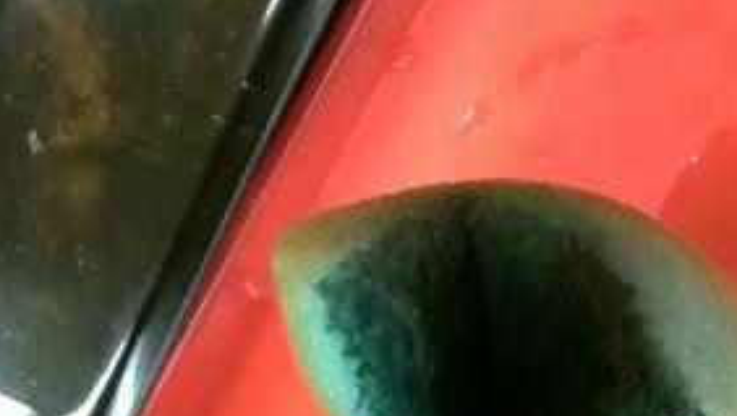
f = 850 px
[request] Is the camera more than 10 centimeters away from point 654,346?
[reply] No.
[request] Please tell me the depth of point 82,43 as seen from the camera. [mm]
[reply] Approx. 174 millimeters.
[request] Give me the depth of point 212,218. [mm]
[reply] Approx. 184 millimeters.
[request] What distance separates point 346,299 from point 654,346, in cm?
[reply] Approx. 2.6 centimeters.
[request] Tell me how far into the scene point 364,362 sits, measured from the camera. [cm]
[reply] Approx. 7.0 centimeters.
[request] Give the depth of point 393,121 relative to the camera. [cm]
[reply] Approx. 17.9 centimeters.
